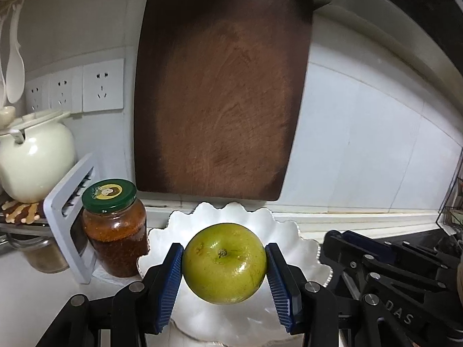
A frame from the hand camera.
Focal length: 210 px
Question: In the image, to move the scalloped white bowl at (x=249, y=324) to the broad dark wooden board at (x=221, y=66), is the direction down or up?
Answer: up

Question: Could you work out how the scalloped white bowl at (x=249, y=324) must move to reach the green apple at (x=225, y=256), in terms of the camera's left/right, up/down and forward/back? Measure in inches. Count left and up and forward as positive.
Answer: [+1.4, +6.0, -6.0]

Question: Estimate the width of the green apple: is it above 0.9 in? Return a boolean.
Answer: true

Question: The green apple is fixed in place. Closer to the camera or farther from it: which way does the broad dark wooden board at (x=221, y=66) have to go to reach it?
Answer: closer

